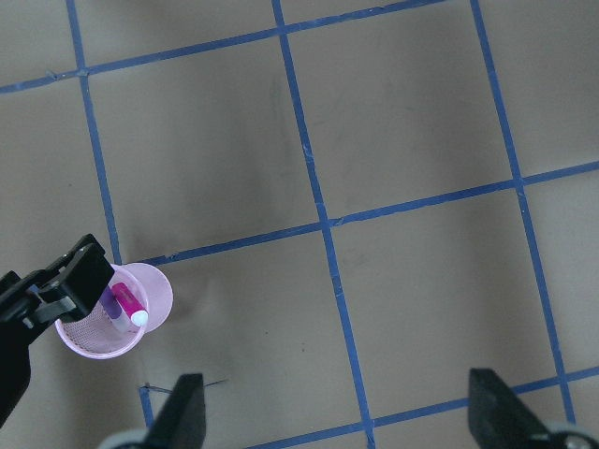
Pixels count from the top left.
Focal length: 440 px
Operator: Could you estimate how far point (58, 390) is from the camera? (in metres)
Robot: Close to 0.503 m.
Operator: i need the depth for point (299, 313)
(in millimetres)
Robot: 510 mm, roughly.
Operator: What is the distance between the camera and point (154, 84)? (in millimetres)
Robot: The camera is 517 mm from point (154, 84).
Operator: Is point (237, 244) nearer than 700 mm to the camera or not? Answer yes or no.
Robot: Yes
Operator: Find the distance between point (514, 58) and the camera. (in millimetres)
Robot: Somewhere near 525 mm.
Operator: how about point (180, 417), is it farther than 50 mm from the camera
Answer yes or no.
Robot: Yes
